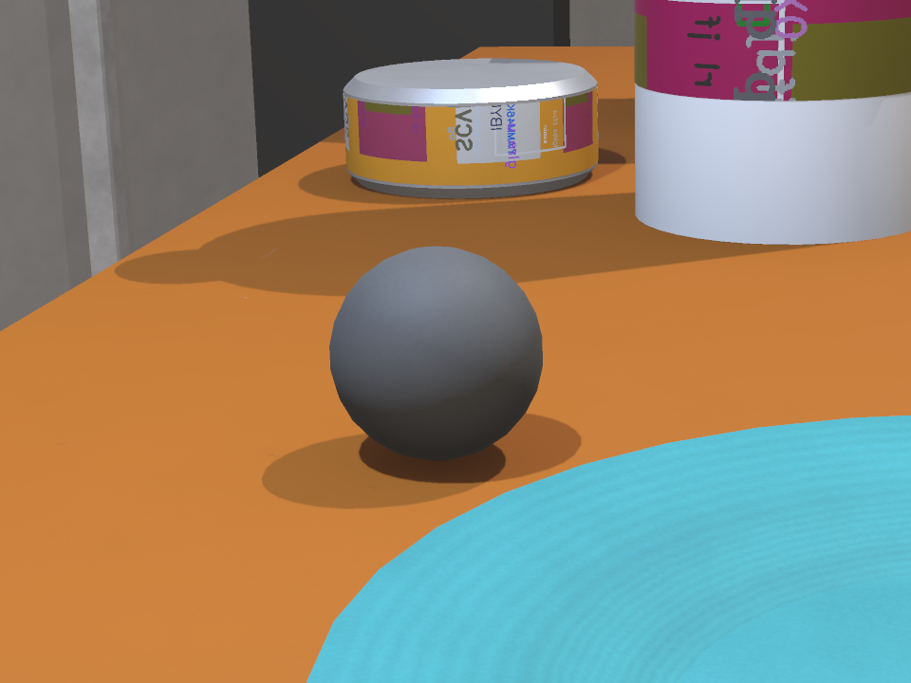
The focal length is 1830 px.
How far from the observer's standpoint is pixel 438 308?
323 millimetres

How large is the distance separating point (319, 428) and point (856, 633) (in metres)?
0.138

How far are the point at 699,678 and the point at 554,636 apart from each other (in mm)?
20

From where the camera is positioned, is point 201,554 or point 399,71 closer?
point 201,554

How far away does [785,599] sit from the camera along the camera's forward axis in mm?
267

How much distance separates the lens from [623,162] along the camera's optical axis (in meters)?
0.637

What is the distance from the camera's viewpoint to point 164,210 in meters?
3.103

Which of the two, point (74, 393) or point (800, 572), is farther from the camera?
point (74, 393)

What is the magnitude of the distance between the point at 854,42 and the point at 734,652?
0.920ft

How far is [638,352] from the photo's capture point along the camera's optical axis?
409mm

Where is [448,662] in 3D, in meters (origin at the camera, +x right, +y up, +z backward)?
(-0.001, -0.041, -0.233)

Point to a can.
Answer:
(471, 127)

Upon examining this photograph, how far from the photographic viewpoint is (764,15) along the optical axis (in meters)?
0.492

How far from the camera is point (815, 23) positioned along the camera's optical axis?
491mm

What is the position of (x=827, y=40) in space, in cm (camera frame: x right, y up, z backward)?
(10.0, 8.1, -49.2)

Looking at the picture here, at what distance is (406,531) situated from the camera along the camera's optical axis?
30.9cm

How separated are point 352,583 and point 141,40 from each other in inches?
110.90
